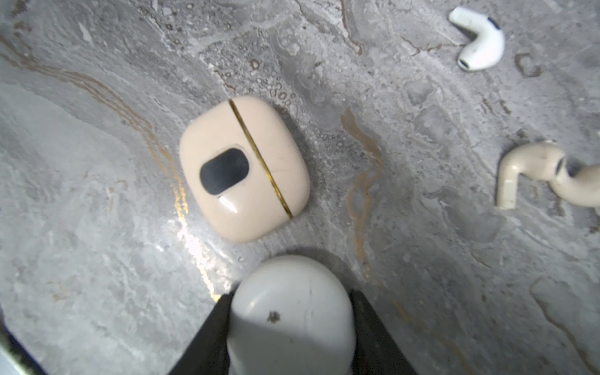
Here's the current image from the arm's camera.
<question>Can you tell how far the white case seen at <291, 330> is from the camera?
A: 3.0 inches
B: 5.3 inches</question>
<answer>A</answer>
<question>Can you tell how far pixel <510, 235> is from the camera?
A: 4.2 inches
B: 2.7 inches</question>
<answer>A</answer>
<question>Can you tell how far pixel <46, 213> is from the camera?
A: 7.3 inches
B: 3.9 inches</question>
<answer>B</answer>
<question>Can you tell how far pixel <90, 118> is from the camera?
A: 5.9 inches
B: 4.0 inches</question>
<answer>B</answer>
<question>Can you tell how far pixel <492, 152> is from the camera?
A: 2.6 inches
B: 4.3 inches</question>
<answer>B</answer>
